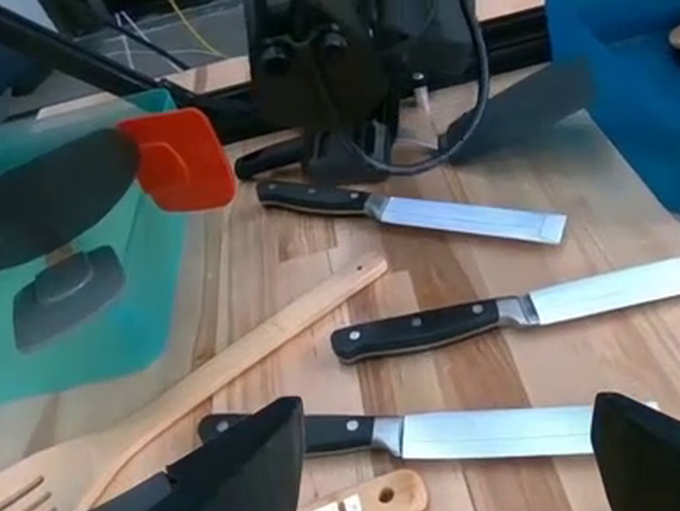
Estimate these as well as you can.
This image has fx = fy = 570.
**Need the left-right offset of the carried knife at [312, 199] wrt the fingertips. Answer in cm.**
left 8.0 cm

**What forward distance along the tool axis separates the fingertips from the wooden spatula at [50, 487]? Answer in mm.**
163 mm

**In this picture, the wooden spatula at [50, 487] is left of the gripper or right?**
left

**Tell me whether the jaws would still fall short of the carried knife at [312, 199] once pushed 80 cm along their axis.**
no

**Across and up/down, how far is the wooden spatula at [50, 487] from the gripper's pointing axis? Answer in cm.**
left 20.7 cm; down 14.3 cm

